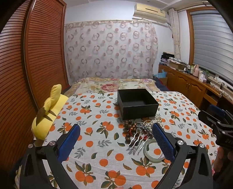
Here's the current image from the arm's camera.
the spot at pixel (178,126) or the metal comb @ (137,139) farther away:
the spot at pixel (178,126)
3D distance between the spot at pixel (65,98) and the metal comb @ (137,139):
57.9 centimetres
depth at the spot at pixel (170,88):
172.3 centimetres
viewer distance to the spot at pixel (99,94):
46.4 centimetres
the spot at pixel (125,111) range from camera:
27.7 centimetres
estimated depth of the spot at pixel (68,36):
154.1 centimetres
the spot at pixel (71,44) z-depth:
166.9 centimetres
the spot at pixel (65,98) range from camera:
58.6 centimetres
